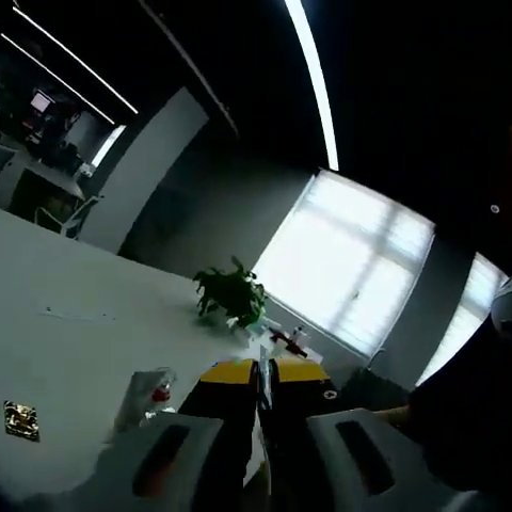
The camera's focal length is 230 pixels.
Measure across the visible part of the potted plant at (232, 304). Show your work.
True size ≈ 34.9 cm
Edge pixels: (217, 269), (243, 328)
Size in the image = √((243 - 217)² + (328 - 269)²) = 64 px
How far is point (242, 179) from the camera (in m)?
3.209
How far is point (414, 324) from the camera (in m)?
1.968
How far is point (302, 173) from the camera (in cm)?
294.1
